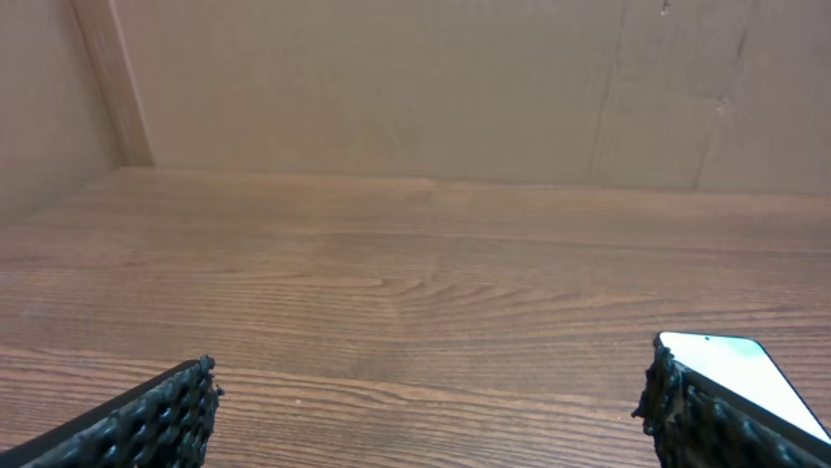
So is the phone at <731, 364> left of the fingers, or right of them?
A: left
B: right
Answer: B: right
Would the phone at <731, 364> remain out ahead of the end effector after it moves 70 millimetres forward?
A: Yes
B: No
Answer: A: Yes
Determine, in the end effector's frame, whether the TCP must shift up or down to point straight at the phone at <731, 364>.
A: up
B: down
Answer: B: down
